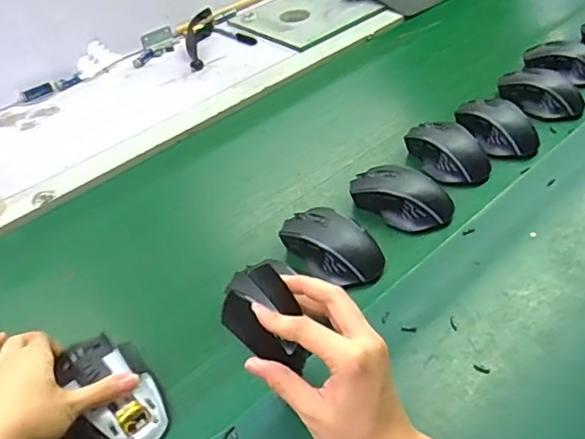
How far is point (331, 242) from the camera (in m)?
0.547
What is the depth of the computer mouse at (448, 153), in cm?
66.5
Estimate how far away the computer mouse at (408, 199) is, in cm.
61.1
